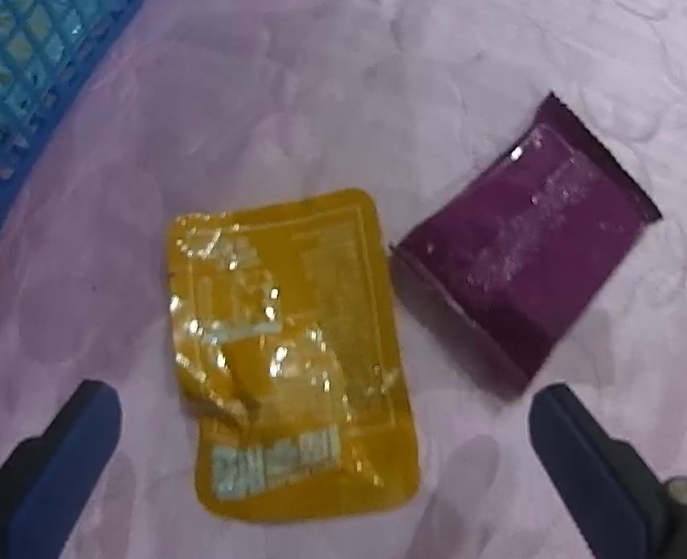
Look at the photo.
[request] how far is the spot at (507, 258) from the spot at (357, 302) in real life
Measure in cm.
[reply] About 4.1 centimetres.
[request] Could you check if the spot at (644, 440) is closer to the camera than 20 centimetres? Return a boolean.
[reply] True
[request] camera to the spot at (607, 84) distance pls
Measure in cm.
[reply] About 14.6 centimetres.
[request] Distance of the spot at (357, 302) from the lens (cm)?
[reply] About 12.4 centimetres.
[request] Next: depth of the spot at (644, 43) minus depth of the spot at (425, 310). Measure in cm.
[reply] About 2.4 centimetres.
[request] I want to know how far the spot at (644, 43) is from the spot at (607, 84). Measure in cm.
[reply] About 3.6 centimetres.
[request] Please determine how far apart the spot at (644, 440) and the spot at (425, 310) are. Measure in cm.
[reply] About 7.6 centimetres.
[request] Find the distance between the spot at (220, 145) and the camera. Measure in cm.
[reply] About 14.4 centimetres.
